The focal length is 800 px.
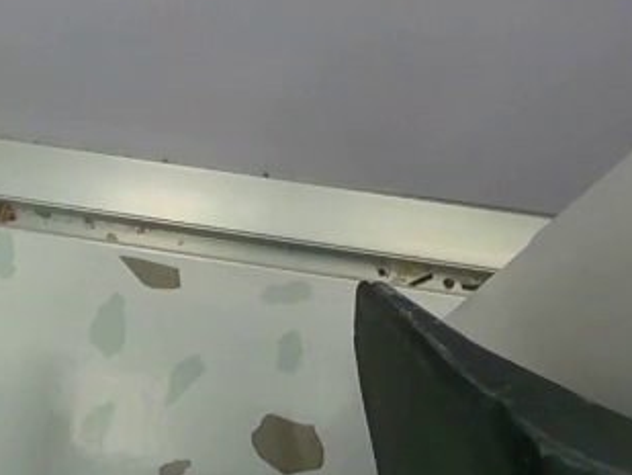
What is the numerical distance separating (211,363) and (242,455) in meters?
0.025

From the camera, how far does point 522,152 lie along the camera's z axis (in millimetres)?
232

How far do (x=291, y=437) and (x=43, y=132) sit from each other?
0.396 feet

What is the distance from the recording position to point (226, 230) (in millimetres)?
238

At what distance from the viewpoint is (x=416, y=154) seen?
0.779ft

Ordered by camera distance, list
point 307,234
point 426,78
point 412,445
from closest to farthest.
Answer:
point 412,445 → point 426,78 → point 307,234

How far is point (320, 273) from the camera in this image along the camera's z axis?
23.6 centimetres

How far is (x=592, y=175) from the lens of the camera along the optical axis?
0.783ft

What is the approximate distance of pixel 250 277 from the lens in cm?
22.8

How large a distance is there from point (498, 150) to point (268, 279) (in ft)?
0.242

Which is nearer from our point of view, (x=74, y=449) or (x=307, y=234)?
(x=74, y=449)

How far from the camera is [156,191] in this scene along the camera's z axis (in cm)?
24.3

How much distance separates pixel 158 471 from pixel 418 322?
110 millimetres

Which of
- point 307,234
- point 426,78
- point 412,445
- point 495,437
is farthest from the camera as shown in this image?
point 307,234

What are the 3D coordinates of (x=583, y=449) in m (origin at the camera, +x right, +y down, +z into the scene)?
(0.025, 0.020, 0.082)

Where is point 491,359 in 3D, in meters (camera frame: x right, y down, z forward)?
(0.023, 0.016, 0.112)

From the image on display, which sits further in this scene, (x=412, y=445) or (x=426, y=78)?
(x=426, y=78)

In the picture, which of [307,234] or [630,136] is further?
[307,234]

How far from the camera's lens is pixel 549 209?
26.0 cm

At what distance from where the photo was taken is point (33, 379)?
209mm

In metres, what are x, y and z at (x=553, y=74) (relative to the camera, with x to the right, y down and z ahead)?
(0.056, -0.039, 0.197)

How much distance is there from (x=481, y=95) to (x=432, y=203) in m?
0.061

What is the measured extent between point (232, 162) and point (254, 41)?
63 millimetres
